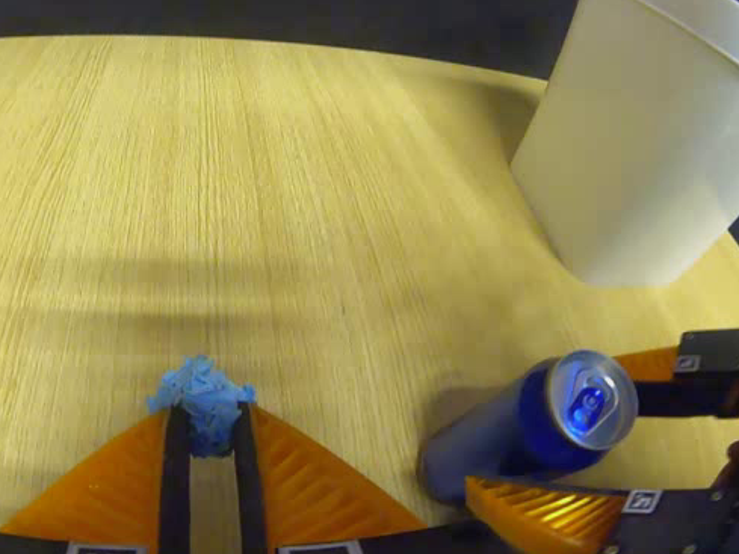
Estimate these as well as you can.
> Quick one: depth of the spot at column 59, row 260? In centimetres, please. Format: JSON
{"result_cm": 24.0}
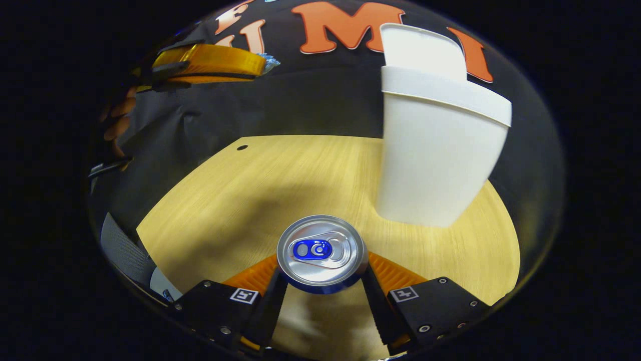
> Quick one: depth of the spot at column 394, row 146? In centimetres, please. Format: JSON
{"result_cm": 18.9}
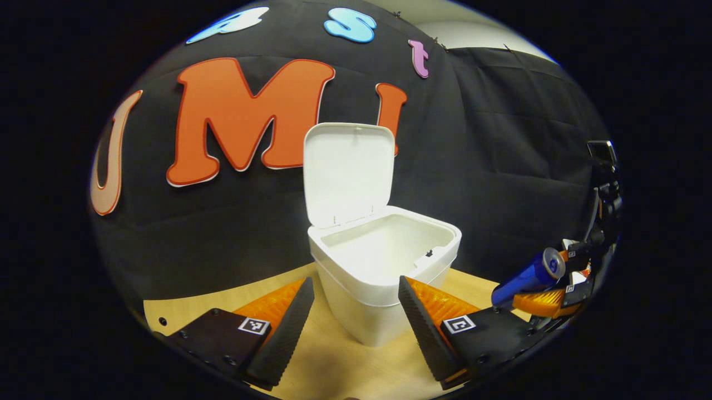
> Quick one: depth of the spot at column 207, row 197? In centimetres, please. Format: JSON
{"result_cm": 26.5}
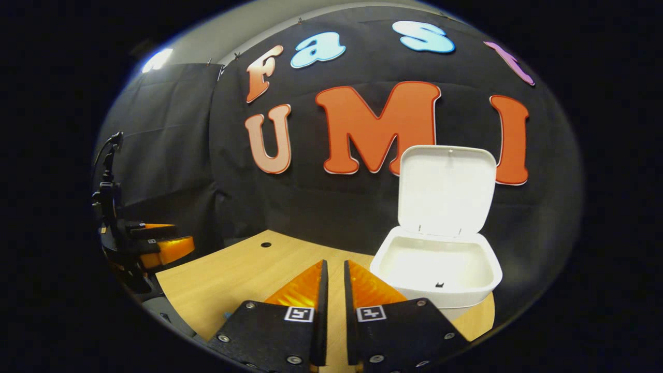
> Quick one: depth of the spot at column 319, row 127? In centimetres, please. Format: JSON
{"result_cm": 47.0}
